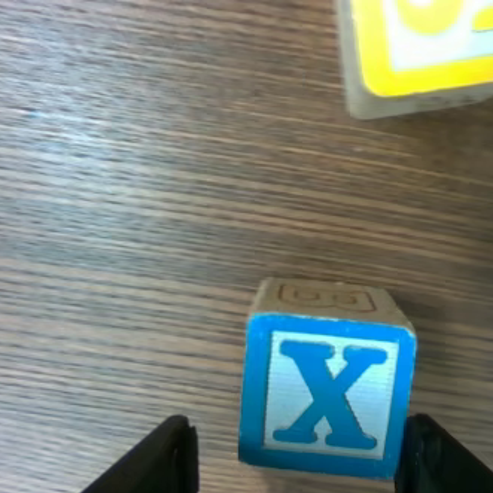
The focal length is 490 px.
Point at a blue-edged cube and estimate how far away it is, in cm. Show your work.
Location: (329, 334)
Edge pixels: (244, 369), (410, 386)
Size in the image = √((410 - 244)² + (386 - 369)²) = 167 px
True size ≈ 2.8 cm
Distance from the camera = focal length · true size / size in the image = 490 · 2.8 / 167 = 8.2 cm
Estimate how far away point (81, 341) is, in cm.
11.9
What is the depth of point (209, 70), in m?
0.107
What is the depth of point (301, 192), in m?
0.112
